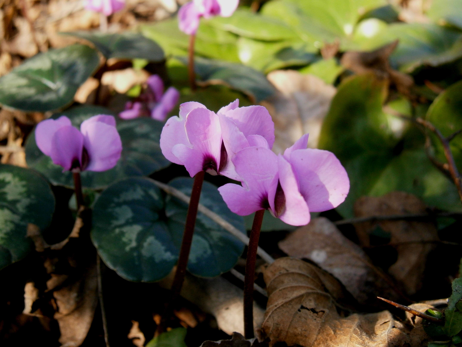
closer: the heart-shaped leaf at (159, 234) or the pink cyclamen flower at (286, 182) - the pink cyclamen flower
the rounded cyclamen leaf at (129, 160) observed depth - 17.5 centimetres
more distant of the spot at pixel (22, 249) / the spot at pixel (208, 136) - the spot at pixel (22, 249)
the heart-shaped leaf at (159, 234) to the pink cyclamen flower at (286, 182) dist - 5.8 centimetres
